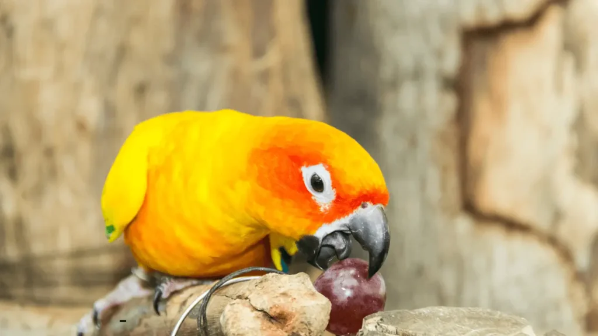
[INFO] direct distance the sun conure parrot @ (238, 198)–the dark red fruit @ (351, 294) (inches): 2.0
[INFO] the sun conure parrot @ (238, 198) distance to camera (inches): 10.7
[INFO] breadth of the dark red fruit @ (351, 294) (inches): 0.9
